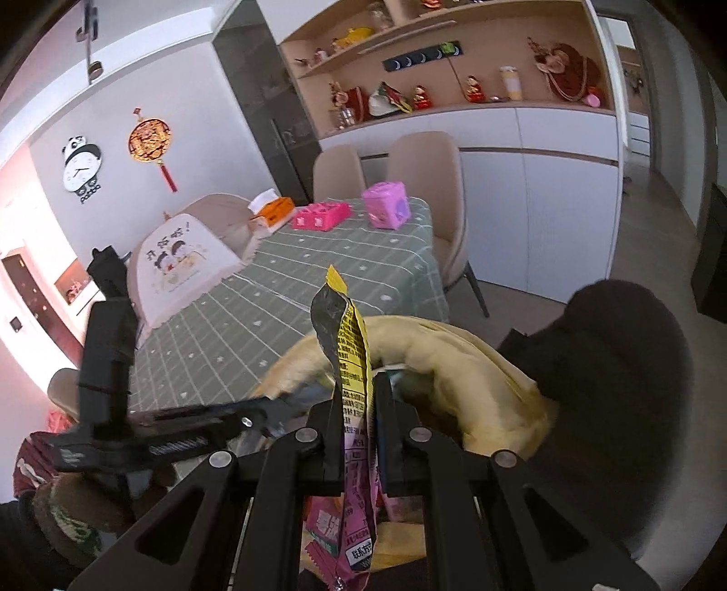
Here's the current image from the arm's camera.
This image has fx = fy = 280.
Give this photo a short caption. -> A gripper holds a crumpled wrapper above a lined bin in a dining room.
I need to know which of the point at column 243, row 243 and the point at column 295, row 111 is farther from the camera. -> the point at column 295, row 111
Guess how far the point at column 350, row 354 is from the lens. -> around 117 mm
What is the range offset of the point at column 353, row 231 behind the point at column 211, row 331? -> around 115 mm
which one closer to camera, the point at column 378, row 359 or the point at column 530, row 212? -> the point at column 378, row 359
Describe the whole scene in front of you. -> Your black gripper is holding a yellow, black and pink wrapper over a bin with a yellowish liner. Behind it is a dining area with a cloth-covered table, beige chairs and white cabinets below shelves of ornaments. A clock and a hanging decoration with a red tassel are on the wall to the left, and a second black gripper device is nearer on that side.
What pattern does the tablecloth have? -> It has a checked pattern of pale lines crossing on a grey-green background.
